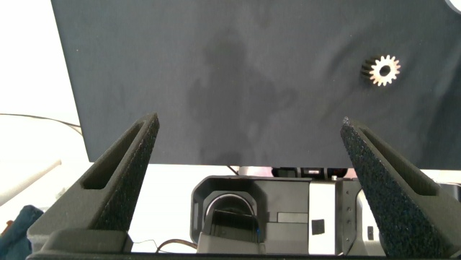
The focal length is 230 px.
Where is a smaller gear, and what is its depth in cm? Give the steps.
Location: (379, 67)
Edge pixels: (369, 59), (395, 79)
Span in pixels = √((395 − 369)² + (79 − 59)²) = 33 px
Physical span ≈ 4.6 cm
Depth = focal length × physical span / span in pixels = 230 × 4.6 / 33 = 32.1 cm
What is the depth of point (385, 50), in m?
0.337
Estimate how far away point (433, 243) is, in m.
0.066
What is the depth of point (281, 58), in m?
0.343
